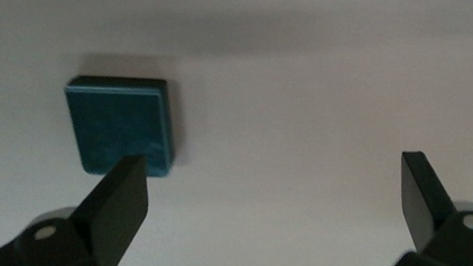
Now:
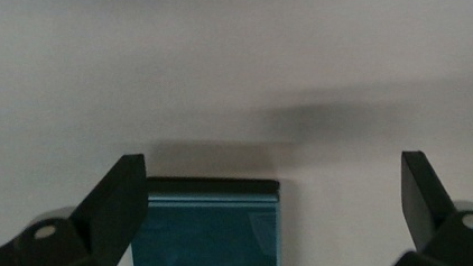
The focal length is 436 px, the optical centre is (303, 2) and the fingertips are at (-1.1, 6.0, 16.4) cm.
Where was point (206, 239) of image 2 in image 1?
[114, 113]
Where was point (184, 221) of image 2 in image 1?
[101, 102]
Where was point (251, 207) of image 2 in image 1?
[144, 94]
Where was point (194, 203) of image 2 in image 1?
[107, 91]
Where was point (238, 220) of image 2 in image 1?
[136, 102]
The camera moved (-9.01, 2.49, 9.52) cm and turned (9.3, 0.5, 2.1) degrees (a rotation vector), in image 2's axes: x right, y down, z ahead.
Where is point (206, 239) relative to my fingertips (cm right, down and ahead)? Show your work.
In image 1: (114, 113)
Lens distortion: small
With the camera's turn undone = (114, 113) rotated by (-9.3, -0.5, -2.1) degrees = (104, 201)
Parallax in x = 104 - 206 = -102 px
Pixels from centre = 104 - 303 = -199 px
Depth = (focal length × move right - pixels from centre × move ahead) / parallax = (436 × (-9.01) - (-199) × 9.52) / (-102) = (-3928.36 - (-1894.48)) / (-102) = -2033.88 / (-102) = 19.9 cm
Right of the camera = (x - centre x) × depth / focal length = (206 - 303) × 19.9 / 436 = -4.4 cm
Down from the camera = (y - centre y) × depth / focal length = (239 - 2) × 19.9 / 436 = 10.8 cm
From the fingertips = (right, down, depth) - fingertips = (-4.4, 10.8, 19.9) - (-1.1, 6.0, 16.4) = (-3.3, 4.8, 3.5) cm
Between the fingers? no
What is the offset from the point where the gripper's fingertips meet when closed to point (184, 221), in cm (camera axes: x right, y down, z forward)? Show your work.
In image 1: (101, 102)
Lens distortion: small
With the camera's turn undone = (101, 102) rotated by (-9.3, -0.5, -2.1) degrees = (91, 189)
Parallax in x = 91 - 184 = -93 px
Pixels from centre = 91 - 303 = -212 px
Depth = (focal length × move right - pixels from centre × move ahead) / parallax = (436 × (-9.01) - (-212) × 9.52) / (-93) = (-3928.36 - (-2018.24)) / (-93) = -1910.12 / (-93) = 20.5 cm
Right of the camera = (x - centre x) × depth / focal length = (184 - 303) × 20.5 / 436 = -5.6 cm
Down from the camera = (y - centre y) × depth / focal length = (221 - 2) × 20.5 / 436 = 10.3 cm
From the fingertips = (right, down, depth) - fingertips = (-5.6, 10.3, 20.5) - (-1.1, 6.0, 16.4) = (-4.5, 4.3, 4.1) cm
Between the fingers? no
